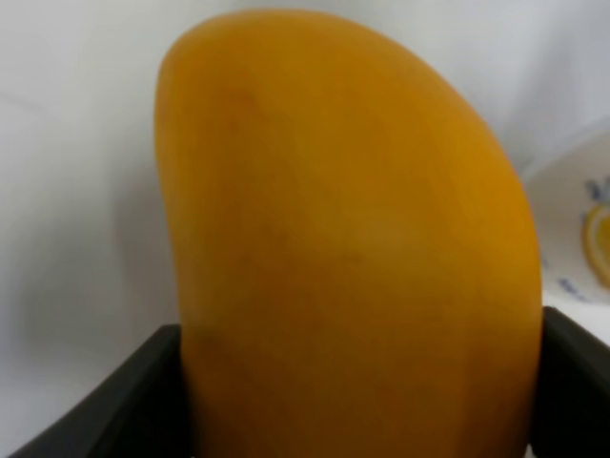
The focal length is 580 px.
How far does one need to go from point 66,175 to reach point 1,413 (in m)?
0.062

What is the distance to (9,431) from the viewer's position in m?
0.147

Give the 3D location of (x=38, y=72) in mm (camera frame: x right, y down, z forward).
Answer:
(-70, -41, 152)

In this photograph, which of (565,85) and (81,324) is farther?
(565,85)

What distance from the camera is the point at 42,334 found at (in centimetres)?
15.0

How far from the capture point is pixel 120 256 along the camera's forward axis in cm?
15.6

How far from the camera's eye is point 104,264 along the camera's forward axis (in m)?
0.155

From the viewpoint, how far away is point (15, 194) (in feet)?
0.490

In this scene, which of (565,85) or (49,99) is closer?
(49,99)

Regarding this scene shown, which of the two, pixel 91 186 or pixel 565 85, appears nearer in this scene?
pixel 91 186

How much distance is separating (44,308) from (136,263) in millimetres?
25

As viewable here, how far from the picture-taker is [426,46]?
19.0 centimetres

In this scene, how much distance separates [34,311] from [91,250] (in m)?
0.021

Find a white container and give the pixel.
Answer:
[583,239]

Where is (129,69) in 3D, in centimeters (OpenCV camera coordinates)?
(-4.8, -4.4, 15.9)

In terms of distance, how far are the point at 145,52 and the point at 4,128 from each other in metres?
0.041

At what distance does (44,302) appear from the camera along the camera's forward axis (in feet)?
0.494

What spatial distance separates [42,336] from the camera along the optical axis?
0.493 feet
